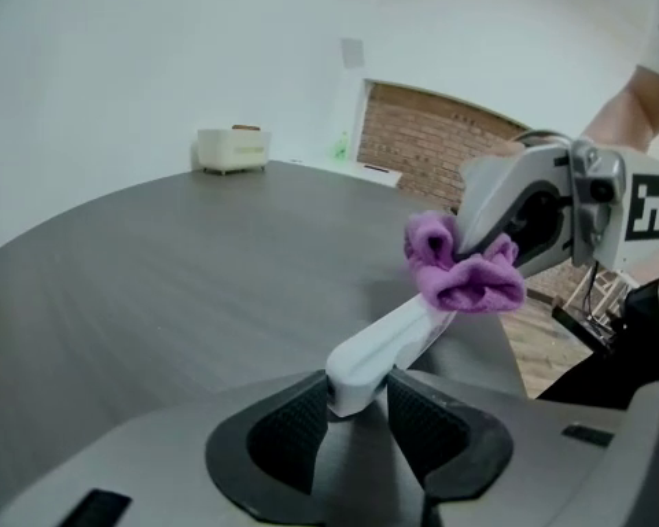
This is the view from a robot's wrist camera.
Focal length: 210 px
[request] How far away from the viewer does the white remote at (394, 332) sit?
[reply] 10 centimeters
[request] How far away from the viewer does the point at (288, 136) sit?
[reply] 98 centimeters
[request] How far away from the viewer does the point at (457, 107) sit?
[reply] 123 centimeters
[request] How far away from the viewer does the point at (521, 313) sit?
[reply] 142 centimeters
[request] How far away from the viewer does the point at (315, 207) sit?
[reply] 40 centimeters
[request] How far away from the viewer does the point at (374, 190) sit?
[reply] 66 centimeters
